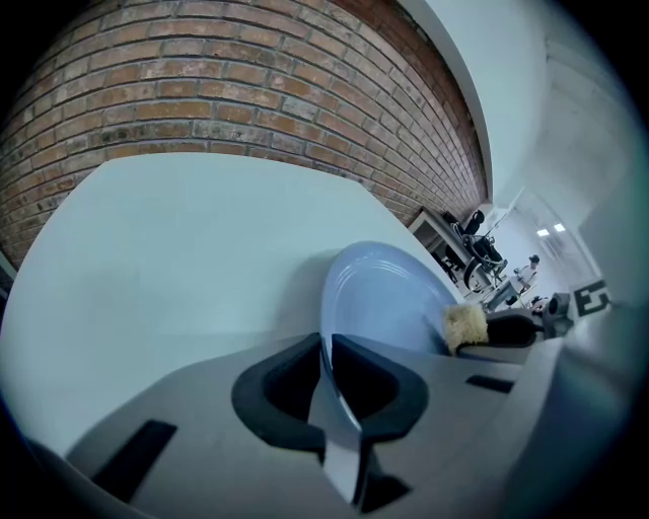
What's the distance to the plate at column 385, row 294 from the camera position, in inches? About 7.2 in.
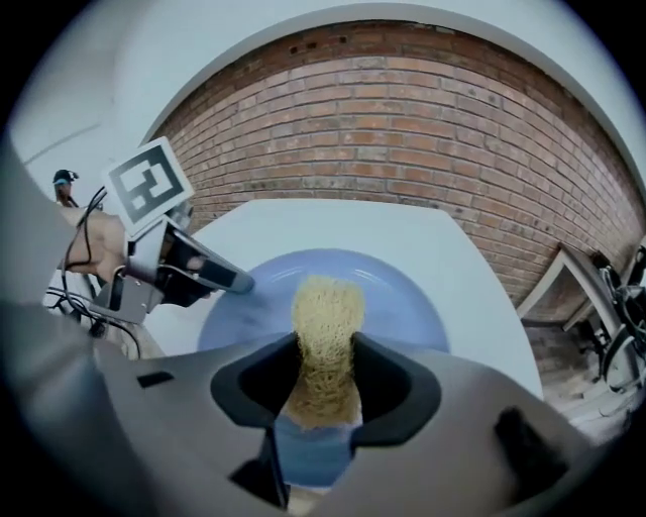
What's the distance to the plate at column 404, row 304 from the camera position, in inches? About 6.7 in.
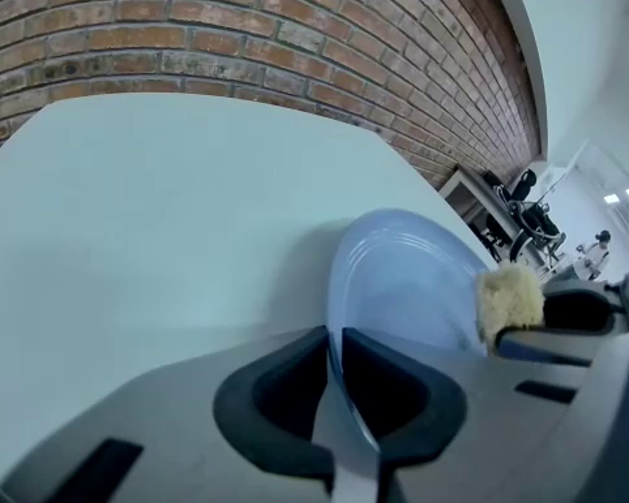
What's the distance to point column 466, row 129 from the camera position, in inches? About 29.6 in.
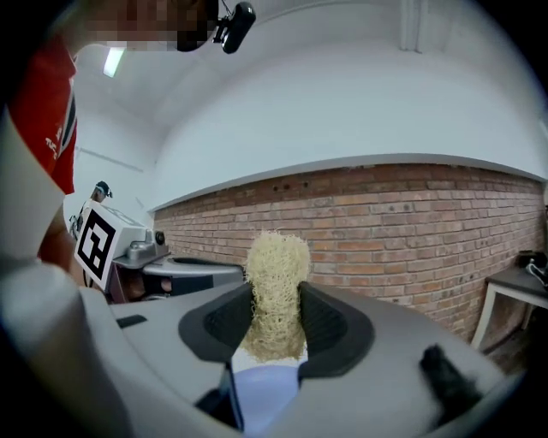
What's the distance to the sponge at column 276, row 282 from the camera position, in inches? About 3.8 in.
